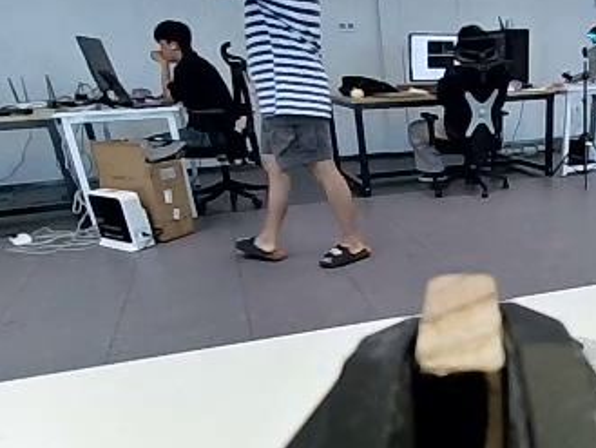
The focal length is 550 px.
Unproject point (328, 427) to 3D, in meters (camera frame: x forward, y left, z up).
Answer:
(0.065, -0.003, -0.025)

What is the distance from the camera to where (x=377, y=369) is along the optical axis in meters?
0.074

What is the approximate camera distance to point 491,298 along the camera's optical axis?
88mm

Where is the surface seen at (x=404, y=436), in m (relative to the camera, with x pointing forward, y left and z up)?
(0.065, -0.013, -0.026)

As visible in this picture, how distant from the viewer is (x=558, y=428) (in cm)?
5.5

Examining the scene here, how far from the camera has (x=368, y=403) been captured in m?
0.067

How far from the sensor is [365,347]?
0.265 feet

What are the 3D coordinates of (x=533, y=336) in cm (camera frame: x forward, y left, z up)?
(7.3, -3.4, -1.6)

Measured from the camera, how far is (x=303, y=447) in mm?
64

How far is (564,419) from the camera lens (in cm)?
5.6

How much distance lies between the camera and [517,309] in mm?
84

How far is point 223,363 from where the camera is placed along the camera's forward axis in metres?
0.488
